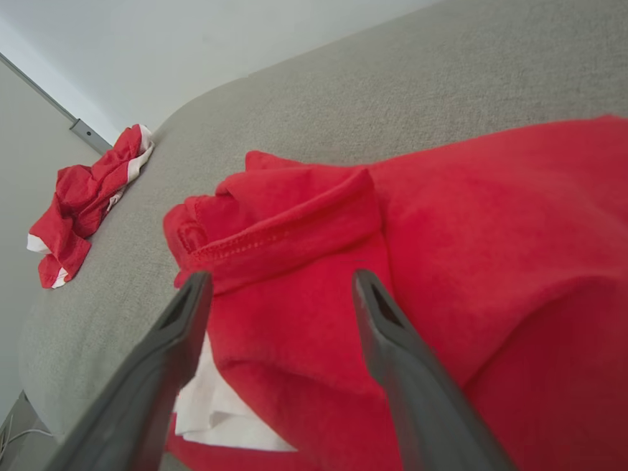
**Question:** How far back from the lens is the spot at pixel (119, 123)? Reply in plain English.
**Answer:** Measured from the camera, the spot at pixel (119, 123) is 100.6 cm away.

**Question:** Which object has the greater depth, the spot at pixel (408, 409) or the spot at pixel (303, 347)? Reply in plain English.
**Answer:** When the spot at pixel (408, 409) and the spot at pixel (303, 347) are compared by camera distance, the farther is the spot at pixel (303, 347).

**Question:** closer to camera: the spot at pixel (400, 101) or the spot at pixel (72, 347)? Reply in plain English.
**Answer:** Comparing the spot at pixel (400, 101) and the spot at pixel (72, 347), the smaller distance from the camera belongs to the spot at pixel (400, 101).

